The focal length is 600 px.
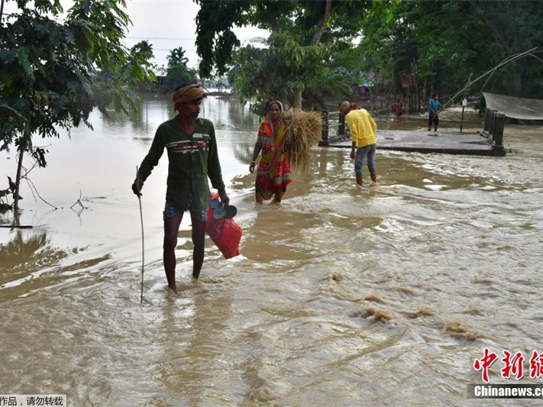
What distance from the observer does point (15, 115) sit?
671cm

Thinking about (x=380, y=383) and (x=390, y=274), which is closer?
(x=380, y=383)

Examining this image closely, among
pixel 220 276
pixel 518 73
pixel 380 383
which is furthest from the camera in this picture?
pixel 518 73

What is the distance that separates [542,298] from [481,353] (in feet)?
4.10

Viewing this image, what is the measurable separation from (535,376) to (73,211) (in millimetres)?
6323

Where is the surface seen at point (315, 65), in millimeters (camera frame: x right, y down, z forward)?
(1350, -4212, 18261)

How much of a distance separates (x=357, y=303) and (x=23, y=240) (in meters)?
3.82

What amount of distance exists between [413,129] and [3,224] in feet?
62.8

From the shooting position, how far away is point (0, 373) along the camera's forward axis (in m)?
3.37

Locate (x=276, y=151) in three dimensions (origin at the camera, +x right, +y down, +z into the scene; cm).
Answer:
(7, -68, 785)

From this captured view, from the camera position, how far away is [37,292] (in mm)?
4763

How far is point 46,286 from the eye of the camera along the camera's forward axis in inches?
194

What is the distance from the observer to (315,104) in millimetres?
27844

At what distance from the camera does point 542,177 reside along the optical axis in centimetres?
1111

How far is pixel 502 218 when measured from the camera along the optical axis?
7494 millimetres

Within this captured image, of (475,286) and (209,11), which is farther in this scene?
(209,11)

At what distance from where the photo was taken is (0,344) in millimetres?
3750

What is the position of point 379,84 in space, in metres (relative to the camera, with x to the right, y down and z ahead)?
(7.33, -8.11, 40.72)

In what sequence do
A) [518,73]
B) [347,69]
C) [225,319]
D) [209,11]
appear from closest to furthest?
[225,319] < [209,11] < [518,73] < [347,69]

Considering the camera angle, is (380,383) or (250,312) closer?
(380,383)

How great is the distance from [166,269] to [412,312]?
189 cm

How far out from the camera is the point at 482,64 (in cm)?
2874

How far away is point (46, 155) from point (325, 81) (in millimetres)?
20659
